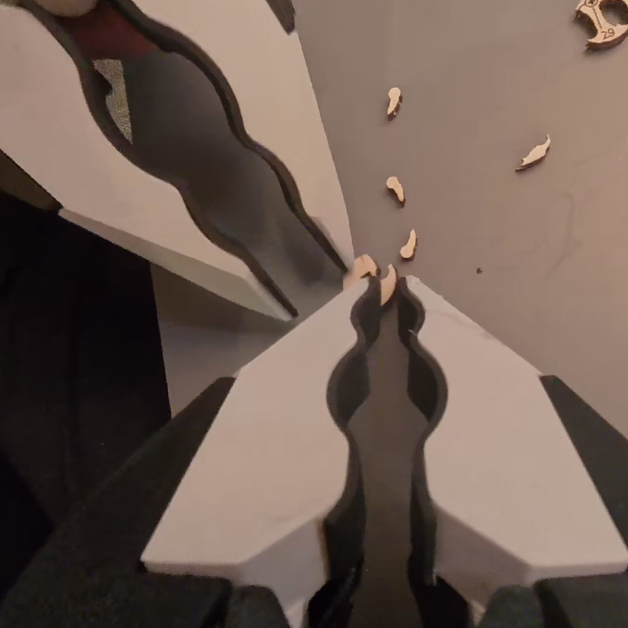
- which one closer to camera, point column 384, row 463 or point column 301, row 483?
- Point column 301, row 483
